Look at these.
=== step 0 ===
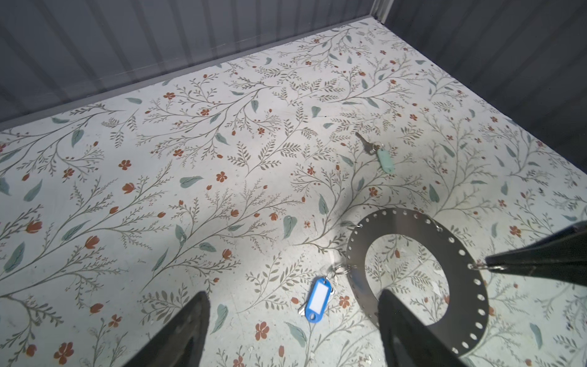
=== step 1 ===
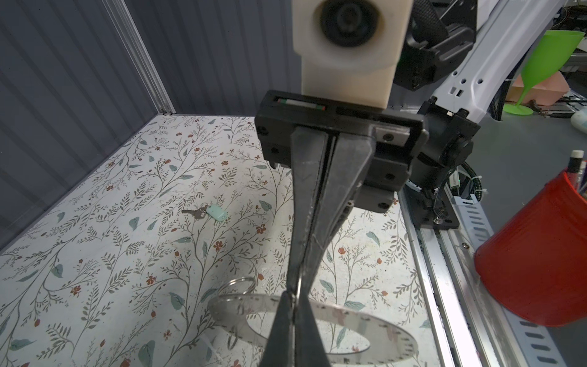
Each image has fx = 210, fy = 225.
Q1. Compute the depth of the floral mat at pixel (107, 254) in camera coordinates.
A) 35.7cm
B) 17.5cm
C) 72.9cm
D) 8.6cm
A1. A

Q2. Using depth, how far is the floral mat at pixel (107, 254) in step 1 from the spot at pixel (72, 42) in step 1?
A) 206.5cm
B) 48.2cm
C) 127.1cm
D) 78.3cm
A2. B

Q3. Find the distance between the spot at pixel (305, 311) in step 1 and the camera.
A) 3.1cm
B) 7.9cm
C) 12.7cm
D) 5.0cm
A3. B

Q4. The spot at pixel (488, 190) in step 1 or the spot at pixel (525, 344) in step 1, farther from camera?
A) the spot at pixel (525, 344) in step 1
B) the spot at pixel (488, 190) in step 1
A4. B

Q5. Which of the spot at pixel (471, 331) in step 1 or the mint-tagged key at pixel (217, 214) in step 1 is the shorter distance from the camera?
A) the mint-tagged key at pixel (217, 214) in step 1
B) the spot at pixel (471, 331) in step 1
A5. B

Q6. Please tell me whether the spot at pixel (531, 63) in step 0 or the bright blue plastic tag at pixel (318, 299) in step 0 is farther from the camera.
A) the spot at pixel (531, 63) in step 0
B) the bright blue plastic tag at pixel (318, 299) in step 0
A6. A

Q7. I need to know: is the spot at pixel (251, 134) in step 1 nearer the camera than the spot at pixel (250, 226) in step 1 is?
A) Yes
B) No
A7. B

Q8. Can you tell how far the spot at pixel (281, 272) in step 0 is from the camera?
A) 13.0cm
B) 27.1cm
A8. B

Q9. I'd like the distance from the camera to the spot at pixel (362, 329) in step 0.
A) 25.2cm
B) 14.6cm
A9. A

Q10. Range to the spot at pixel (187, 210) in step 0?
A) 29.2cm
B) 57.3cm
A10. A

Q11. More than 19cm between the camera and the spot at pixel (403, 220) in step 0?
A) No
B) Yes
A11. B

